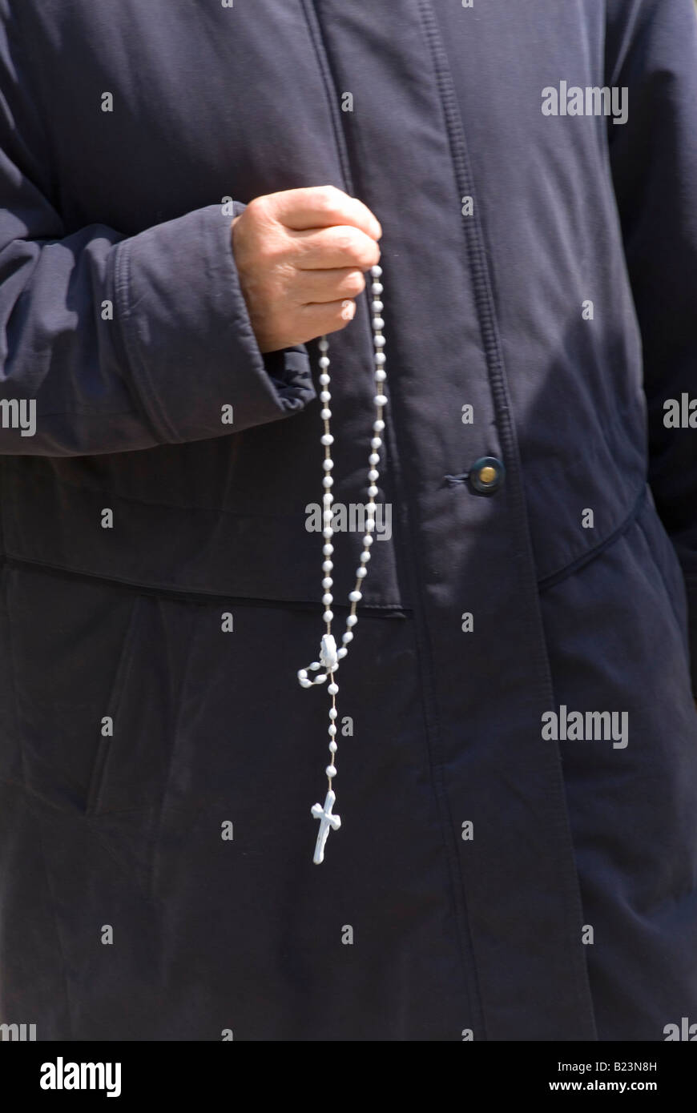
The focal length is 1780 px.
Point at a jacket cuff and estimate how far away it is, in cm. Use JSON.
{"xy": [199, 334], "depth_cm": 95.7}
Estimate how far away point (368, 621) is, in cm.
102.2
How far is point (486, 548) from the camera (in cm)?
102.8
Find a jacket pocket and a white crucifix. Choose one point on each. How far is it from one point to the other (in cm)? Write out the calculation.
Jacket pocket: at (90, 690), depth ≈ 104.7 cm
White crucifix: at (324, 824), depth ≈ 100.9 cm
Difference across the image ≈ 15.6 cm
Depth difference = 104.7 - 100.9 = 3.8 cm
Distance = √(difference across the image² + depth difference²) = √(15.6² + 3.8²) = 16.1 cm
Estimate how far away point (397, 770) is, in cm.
102.5
